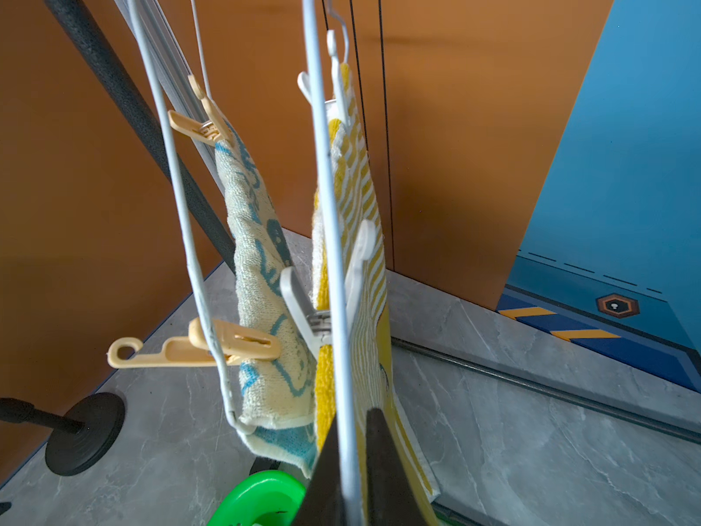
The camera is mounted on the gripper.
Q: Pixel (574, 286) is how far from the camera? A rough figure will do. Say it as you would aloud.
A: sixteen inches
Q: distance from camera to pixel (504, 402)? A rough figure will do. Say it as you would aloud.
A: seventeen inches
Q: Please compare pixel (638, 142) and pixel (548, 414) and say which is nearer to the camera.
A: pixel (638, 142)
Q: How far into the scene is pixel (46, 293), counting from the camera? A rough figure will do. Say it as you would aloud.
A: nineteen inches
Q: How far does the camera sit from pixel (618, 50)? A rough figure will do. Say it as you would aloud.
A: nine inches
